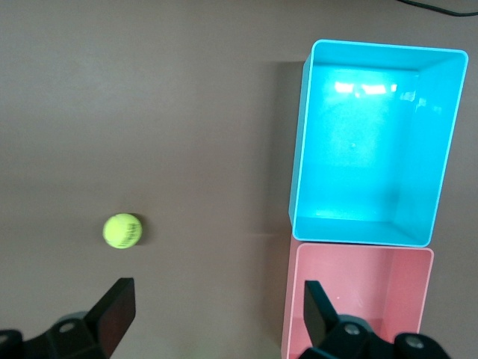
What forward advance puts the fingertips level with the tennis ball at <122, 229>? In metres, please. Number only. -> 0.369
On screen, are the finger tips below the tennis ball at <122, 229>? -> yes
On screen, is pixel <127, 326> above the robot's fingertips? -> no
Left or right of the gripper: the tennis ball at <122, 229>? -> left
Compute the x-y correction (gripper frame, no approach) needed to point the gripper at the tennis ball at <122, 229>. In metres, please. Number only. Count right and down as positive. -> [-0.207, 0.075]
